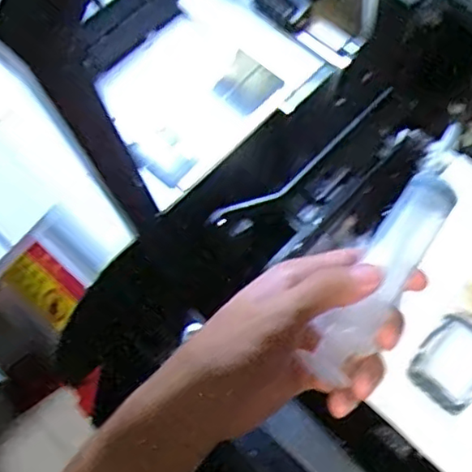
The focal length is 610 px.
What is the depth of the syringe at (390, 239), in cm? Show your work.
Edges: (460, 128), (302, 362)
Actual span ≈ 15.9 cm
Span in pixels = √((460 - 302)² + (362 - 128)²) = 282 px
Depth = focal length × actual span / span in pixels = 610 × 15.9 / 282 = 34.4 cm
